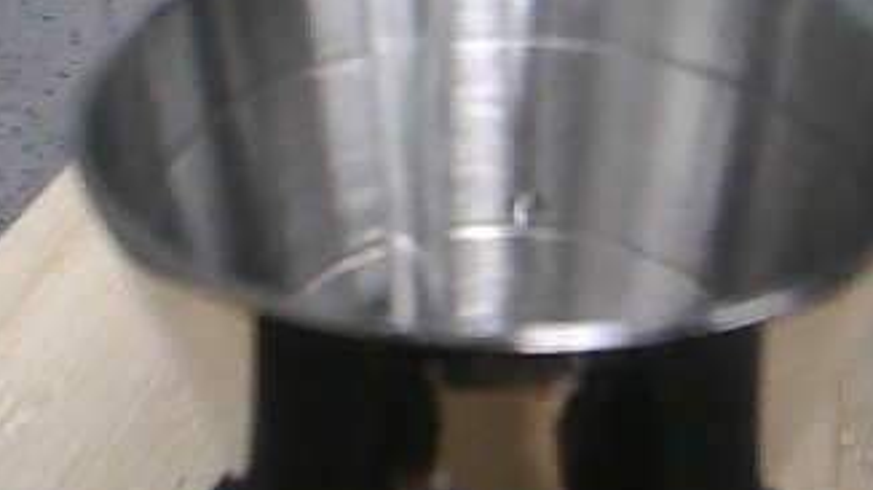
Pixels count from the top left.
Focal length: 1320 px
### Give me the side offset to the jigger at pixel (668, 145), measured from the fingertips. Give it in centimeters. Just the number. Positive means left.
-1.3

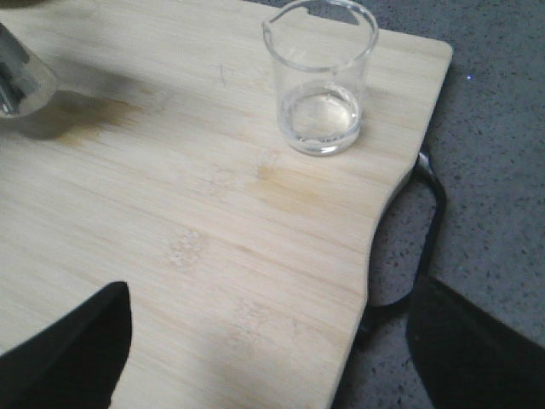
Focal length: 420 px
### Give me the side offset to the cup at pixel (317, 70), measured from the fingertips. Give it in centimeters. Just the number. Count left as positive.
-1.8

